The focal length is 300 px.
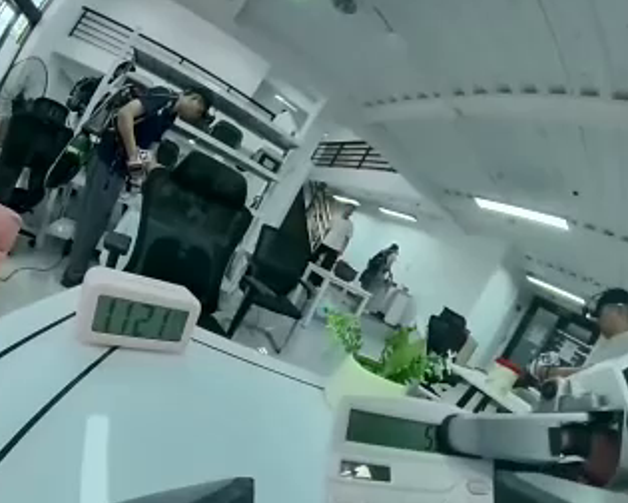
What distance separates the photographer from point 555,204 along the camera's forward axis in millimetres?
3075

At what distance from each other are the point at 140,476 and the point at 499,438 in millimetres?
256

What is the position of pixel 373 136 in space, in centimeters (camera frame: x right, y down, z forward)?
(75.3, -156.9, 409.5)

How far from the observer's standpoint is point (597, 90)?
1.533 meters

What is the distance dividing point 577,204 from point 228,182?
11.739 feet

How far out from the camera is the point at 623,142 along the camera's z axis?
1.654m

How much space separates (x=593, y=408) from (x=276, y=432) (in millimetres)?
313

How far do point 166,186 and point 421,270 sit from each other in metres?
4.138

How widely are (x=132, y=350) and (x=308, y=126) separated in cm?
371.4

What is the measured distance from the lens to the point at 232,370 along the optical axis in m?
0.405

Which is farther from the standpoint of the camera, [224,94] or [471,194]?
[471,194]

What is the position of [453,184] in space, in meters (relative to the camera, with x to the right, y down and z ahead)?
(2.054, -1.101, 4.371)

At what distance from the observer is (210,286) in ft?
4.835

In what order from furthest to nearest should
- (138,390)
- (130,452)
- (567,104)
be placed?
(567,104), (138,390), (130,452)

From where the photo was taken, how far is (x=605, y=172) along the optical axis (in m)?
2.045

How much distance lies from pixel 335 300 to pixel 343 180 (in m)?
2.515

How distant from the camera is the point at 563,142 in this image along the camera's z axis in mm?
2193

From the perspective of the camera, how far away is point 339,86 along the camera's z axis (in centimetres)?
370.5

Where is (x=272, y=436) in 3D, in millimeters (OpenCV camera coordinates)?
(-54, 197, 292)

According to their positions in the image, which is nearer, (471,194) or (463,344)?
(463,344)

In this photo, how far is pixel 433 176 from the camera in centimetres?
458.1

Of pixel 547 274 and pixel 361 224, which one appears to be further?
pixel 361 224

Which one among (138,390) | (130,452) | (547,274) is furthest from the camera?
(547,274)
